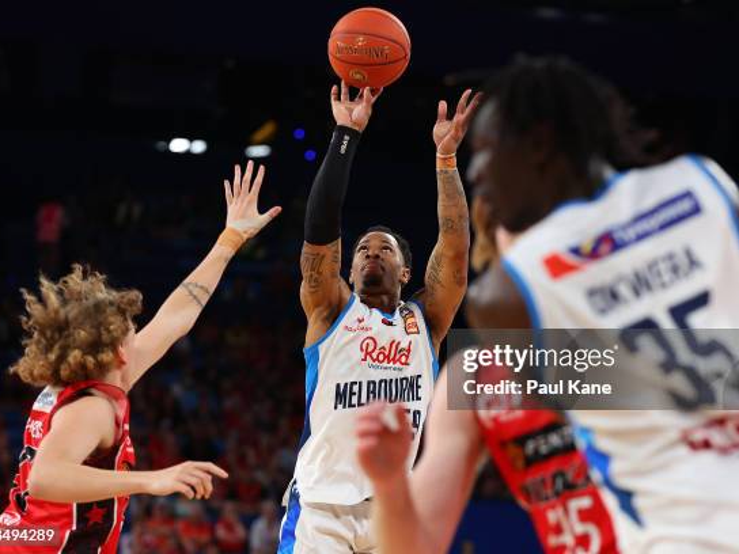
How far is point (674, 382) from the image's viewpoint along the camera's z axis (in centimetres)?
213

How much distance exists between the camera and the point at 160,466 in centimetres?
1322

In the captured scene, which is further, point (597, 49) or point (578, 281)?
point (597, 49)

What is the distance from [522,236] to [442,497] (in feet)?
2.03

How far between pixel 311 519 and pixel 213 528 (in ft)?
21.6

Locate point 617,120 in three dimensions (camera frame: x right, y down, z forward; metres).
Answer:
(0.48, -0.30, 2.37)

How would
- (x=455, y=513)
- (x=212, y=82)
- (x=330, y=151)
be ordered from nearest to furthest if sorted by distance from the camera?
(x=455, y=513), (x=330, y=151), (x=212, y=82)

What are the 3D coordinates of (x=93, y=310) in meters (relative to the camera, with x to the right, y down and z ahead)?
(-1.02, 0.12, 4.55)

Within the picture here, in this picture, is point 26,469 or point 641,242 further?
point 26,469

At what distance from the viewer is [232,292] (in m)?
18.0

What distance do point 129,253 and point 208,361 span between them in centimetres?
229

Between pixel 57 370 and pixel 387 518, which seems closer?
pixel 387 518

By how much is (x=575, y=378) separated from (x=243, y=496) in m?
10.5

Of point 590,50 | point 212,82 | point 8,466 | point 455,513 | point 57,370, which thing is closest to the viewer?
point 455,513

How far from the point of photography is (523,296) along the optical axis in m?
2.16

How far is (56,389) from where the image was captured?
4585mm

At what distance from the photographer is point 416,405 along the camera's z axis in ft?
19.2

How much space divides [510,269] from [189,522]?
977 cm

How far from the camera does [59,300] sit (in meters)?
4.59

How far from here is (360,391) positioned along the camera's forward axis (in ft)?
18.8

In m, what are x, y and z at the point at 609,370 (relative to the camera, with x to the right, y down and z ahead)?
(0.44, 0.17, 2.28)

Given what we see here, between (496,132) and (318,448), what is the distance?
350 centimetres

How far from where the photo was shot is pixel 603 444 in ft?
7.15
